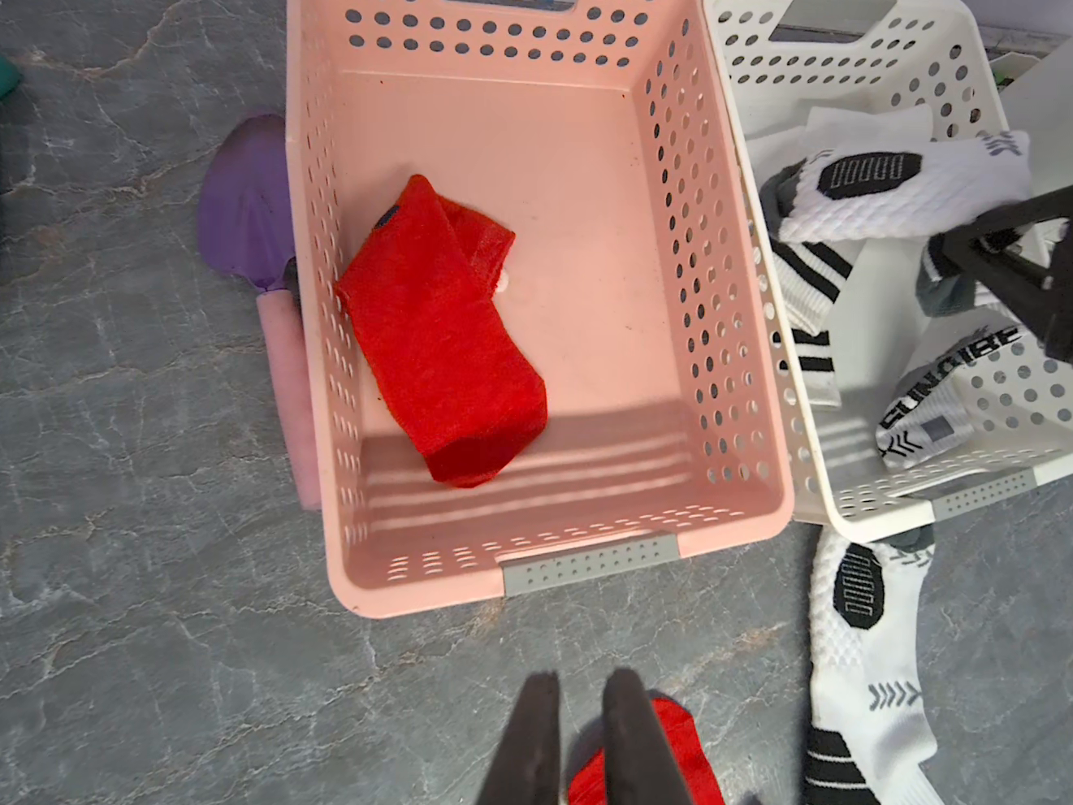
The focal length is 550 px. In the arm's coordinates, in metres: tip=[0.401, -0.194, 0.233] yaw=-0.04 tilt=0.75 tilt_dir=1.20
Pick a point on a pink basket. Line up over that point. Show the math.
Pink basket: at (556, 119)
Going straight down, the gripper lands at: (475, 606)
Error right in the image ≈ 0.051 m
Error up in the image ≈ 0.272 m
Image right, in the arm's axes = (cos(yaw), sin(yaw)) = (cos(-0.04), sin(-0.04)) = (0.999, -0.040)
Image up, in the arm's axes = (-sin(yaw), cos(yaw)) = (0.040, 0.999)
Move = error right × image right + error up × image up = 0.051 × (0.999, -0.040) + 0.272 × (0.040, 0.999) = (0.062, 0.270) m
Goal = tip + move = (0.401, -0.194) + (0.062, 0.270) = (0.463, 0.076) m
Distance to move = √(0.062² + 0.270²) = 0.277 m
Lined up to begin with (within 0.02 m)? 0.277 ≥ 0.02, so no
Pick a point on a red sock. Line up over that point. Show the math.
Red sock: at (459, 386)
Going straight down, the gripper lands at: (475, 606)
Error right in the image ≈ -0.005 m
Error up in the image ≈ 0.097 m
Image right, in the arm's axes = (cos(yaw), sin(yaw)) = (cos(-0.04), sin(-0.04)) = (0.999, -0.040)
Image up, in the arm's axes = (-sin(yaw), cos(yaw)) = (0.040, 0.999)
Move = error right × image right + error up × image up = -0.005 × (0.999, -0.040) + 0.097 × (0.040, 0.999) = (-0.001, 0.097) m
Goal = tip + move = (0.401, -0.194) + (-0.001, 0.097) = (0.400, -0.097) m
Distance to move = √((-0.001)² + 0.097²) = 0.097 m
Lined up to begin with (within 0.02 m)? 0.097 ≥ 0.02, so no
